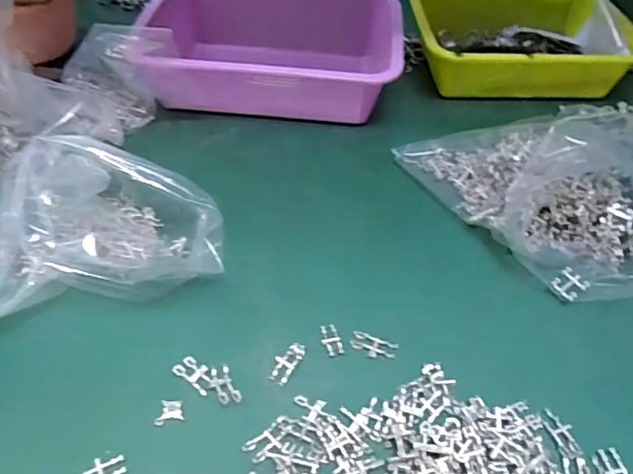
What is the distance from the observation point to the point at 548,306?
0.442 metres

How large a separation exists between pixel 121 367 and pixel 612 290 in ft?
1.303

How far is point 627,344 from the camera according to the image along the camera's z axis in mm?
415

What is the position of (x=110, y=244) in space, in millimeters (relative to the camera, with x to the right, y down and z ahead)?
(-174, 7, 446)

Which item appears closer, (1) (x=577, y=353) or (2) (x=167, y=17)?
(1) (x=577, y=353)

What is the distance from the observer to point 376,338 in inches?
16.27

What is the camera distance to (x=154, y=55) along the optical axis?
555mm

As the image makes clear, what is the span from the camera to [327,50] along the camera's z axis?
0.721 m

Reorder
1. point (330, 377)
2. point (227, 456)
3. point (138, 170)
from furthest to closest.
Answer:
1. point (138, 170)
2. point (330, 377)
3. point (227, 456)

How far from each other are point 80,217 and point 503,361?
14.63 inches

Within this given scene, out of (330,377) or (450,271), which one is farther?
(450,271)

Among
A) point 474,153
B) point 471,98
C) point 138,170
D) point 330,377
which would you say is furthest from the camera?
point 471,98

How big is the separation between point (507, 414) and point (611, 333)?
0.122 meters

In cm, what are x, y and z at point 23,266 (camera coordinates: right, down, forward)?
(-24.3, 2.5, 43.8)

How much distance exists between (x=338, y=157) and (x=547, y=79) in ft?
0.898

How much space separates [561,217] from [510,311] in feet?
0.334

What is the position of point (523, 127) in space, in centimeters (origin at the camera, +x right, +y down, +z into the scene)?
(22.7, -12.1, 57.8)

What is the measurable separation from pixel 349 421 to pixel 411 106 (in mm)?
413

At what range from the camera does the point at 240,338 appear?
41.0cm

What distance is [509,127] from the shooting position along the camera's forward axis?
585 mm

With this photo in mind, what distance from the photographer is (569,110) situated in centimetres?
46.4

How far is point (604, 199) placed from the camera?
0.468 m

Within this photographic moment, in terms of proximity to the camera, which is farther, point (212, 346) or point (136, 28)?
point (136, 28)
